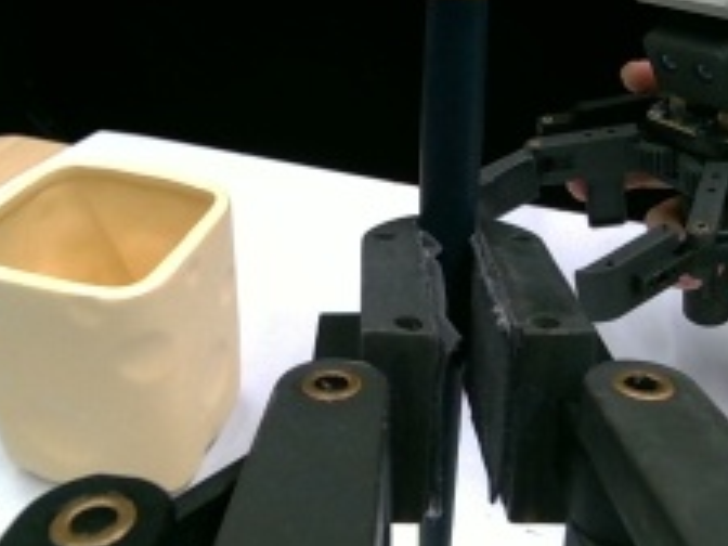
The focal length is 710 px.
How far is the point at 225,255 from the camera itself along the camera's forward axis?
273 mm

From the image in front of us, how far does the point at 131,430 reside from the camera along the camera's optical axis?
0.259 meters

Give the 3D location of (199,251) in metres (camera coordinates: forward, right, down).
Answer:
(0.250, -0.057, -0.007)

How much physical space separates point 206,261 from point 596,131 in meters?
0.178

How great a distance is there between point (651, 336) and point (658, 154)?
5.52 inches

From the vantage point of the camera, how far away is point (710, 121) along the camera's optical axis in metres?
0.282

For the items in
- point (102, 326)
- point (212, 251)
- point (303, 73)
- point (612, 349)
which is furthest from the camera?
point (303, 73)

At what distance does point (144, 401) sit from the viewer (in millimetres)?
250

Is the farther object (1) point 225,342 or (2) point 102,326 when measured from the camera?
(1) point 225,342

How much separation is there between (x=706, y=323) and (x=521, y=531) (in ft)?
0.471

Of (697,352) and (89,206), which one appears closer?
(89,206)

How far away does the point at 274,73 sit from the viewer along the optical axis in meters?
0.991

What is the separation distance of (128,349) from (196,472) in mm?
83

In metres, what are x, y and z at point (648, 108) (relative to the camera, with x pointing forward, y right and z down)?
(0.307, 0.127, -0.073)

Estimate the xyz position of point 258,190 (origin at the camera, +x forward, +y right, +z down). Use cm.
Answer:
(51.2, -7.5, -6.0)

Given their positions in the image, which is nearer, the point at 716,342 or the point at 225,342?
the point at 225,342

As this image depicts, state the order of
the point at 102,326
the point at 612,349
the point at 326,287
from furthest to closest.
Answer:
the point at 326,287
the point at 612,349
the point at 102,326

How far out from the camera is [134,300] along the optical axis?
0.225 meters

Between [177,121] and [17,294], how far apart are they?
967mm

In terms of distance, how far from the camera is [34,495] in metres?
0.290

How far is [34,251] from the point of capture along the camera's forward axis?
0.285 meters

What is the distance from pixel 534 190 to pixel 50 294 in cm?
19.8

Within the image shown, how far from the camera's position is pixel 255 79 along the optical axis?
39.99 inches
